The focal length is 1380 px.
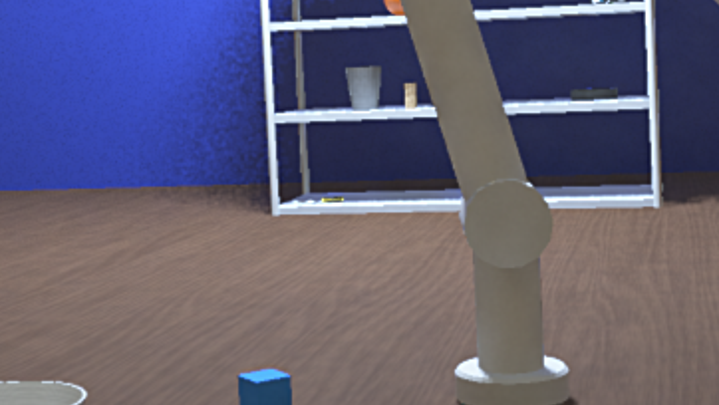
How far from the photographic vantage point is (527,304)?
1441mm

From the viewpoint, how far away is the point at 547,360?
58.97 inches

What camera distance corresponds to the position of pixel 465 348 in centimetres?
173.4

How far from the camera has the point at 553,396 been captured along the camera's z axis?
1.434m
